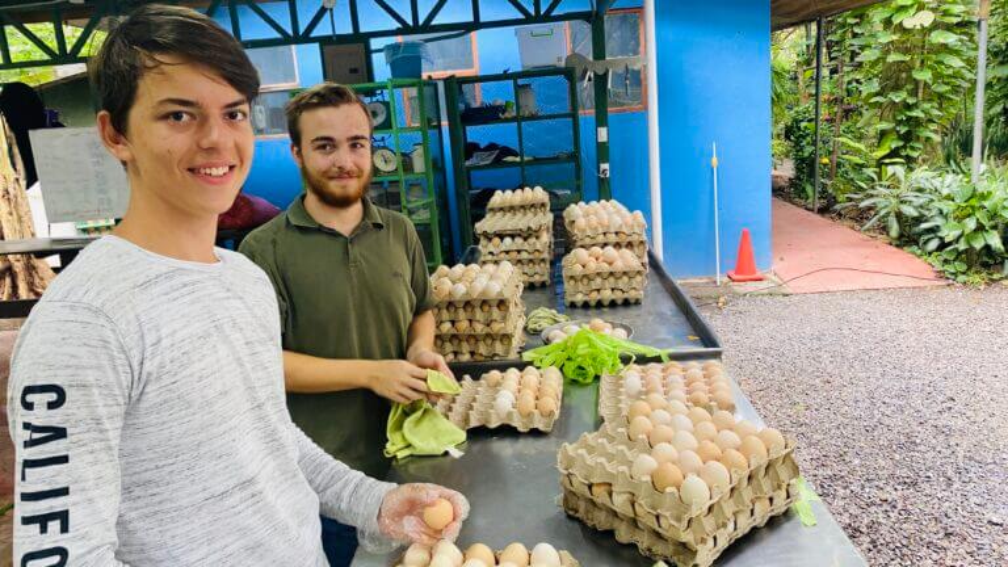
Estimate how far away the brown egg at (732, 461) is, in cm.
195.1
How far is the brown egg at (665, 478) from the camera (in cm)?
187.0
